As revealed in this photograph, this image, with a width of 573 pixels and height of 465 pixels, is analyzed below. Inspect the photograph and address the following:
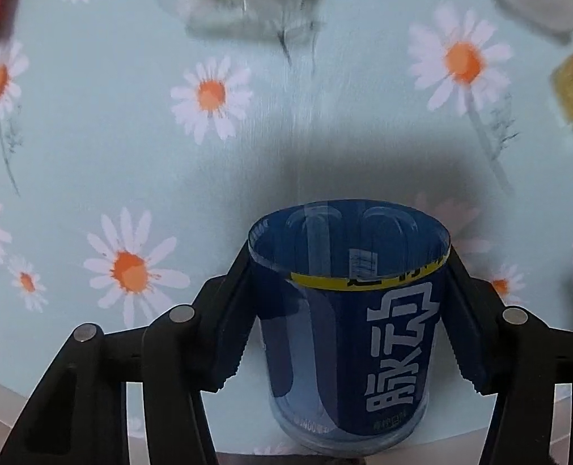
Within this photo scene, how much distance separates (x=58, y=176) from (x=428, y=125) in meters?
0.20

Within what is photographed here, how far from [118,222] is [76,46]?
10.0 centimetres

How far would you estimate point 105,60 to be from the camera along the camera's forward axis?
0.15 meters

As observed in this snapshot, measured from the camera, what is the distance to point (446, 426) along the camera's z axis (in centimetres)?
18.6

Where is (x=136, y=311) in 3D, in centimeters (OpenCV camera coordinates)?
(-8.3, 4.6, 17.7)

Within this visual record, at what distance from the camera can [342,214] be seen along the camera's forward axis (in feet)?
0.43

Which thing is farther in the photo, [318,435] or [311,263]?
[311,263]

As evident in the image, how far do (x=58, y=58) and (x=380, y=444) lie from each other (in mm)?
239

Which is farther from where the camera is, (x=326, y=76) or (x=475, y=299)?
(x=326, y=76)

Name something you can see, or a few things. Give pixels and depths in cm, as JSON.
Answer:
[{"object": "table", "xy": [296, 129], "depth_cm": 15.6}, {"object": "blue cup", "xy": [353, 339], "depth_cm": 8.8}]

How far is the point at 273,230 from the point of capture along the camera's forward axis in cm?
11.8

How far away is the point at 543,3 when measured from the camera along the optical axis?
0.369 ft

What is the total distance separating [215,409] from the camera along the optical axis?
18.6cm

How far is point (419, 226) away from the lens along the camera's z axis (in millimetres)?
115

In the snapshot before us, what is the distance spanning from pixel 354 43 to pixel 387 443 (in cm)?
17.2

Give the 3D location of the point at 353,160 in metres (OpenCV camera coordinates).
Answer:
(0.031, -0.033, 0.158)

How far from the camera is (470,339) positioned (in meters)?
0.07

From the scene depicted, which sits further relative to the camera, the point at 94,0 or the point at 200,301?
the point at 94,0
